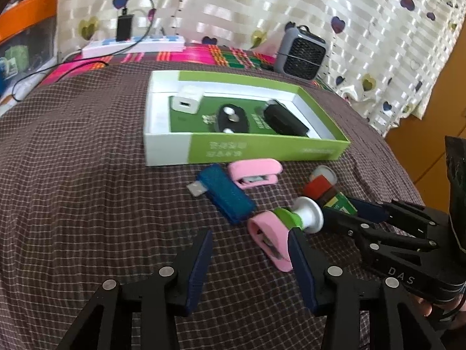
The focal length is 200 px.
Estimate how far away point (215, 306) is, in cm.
11.2
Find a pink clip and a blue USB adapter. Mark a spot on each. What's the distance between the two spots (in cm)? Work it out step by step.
Pink clip: at (248, 173), depth ≈ 17.1 cm
Blue USB adapter: at (233, 204), depth ≈ 15.4 cm
Offset across the image ≈ 2.7 cm
Depth offset = 17.1 − 15.4 = 1.7 cm
Distance = √(offset across the image² + depth offset²) = √(2.7² + 1.7²) = 3.2 cm
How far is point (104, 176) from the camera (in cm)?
14.2
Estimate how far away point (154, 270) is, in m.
0.115
